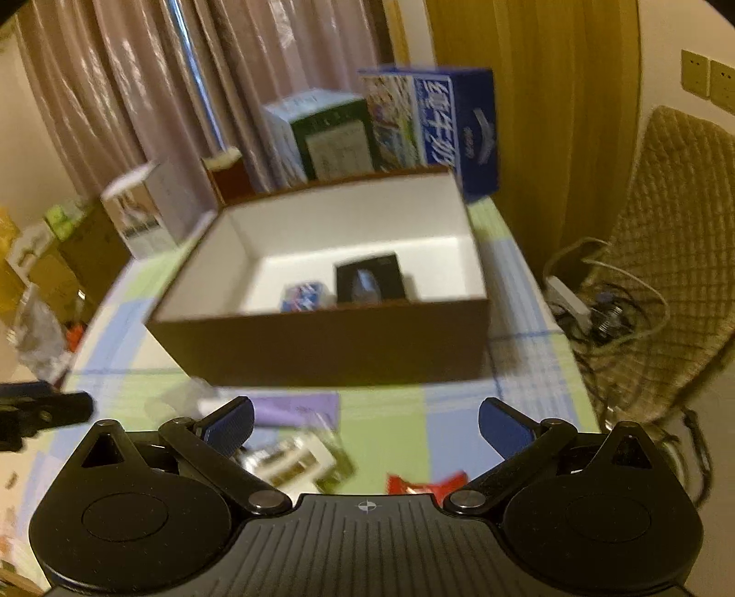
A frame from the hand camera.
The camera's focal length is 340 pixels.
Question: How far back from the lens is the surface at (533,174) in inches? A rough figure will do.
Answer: approximately 26 inches

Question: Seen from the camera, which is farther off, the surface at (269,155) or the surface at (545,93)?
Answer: the surface at (269,155)

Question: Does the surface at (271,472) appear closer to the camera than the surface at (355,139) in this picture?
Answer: yes

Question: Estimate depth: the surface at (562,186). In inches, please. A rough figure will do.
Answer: approximately 27 inches

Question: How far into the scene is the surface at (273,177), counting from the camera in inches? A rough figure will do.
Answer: approximately 59 inches

